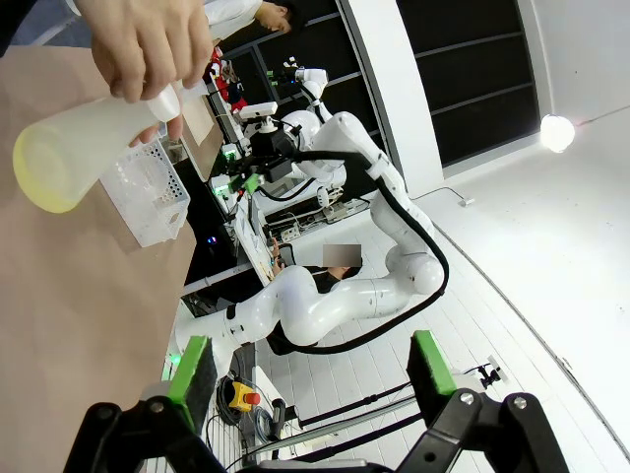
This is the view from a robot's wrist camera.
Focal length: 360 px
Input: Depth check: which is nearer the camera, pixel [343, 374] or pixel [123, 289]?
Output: pixel [123, 289]
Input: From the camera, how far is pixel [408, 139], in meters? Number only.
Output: 4.79
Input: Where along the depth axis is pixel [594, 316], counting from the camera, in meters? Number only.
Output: 2.43
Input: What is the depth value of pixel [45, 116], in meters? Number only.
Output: 0.43
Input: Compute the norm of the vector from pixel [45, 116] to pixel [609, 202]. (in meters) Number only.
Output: 5.07
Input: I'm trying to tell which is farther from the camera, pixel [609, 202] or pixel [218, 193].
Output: pixel [609, 202]
